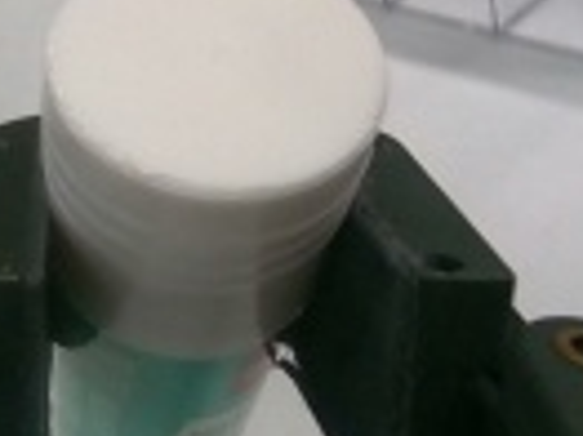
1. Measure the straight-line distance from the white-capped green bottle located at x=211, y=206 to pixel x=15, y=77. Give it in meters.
0.304 m
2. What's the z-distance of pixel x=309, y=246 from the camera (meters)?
0.083 m
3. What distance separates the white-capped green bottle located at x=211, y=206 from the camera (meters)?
0.073 m
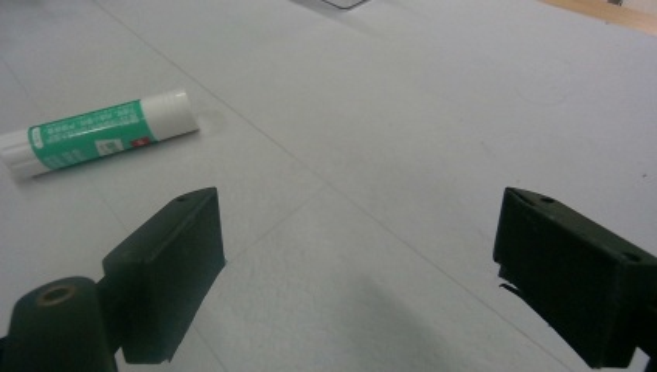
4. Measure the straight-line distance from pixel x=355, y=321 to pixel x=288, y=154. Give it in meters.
0.102 m
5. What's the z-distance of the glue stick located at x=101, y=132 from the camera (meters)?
0.182 m
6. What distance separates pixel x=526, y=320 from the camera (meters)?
0.140 m
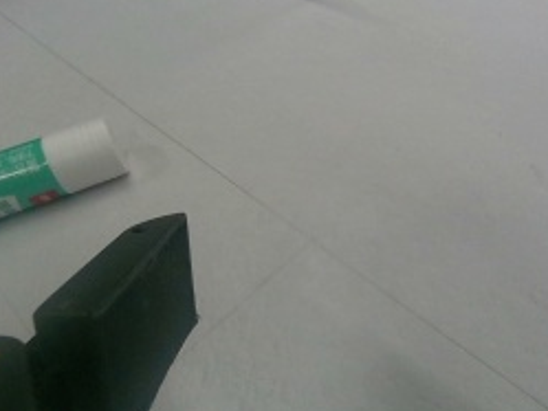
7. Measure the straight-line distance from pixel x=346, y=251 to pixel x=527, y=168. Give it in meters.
0.085 m
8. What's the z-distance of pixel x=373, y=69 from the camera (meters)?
0.248 m
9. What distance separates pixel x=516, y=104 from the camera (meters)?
0.214 m
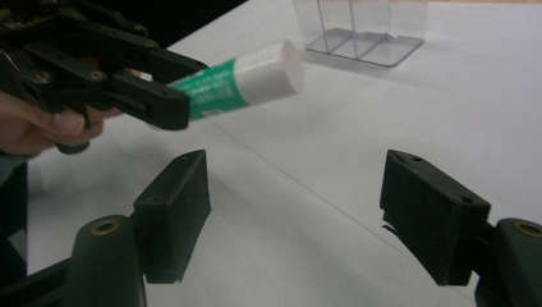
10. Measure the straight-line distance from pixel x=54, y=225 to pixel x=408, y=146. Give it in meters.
0.316 m
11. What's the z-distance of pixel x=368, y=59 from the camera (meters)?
0.283 m
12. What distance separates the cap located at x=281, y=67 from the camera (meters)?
0.128 m
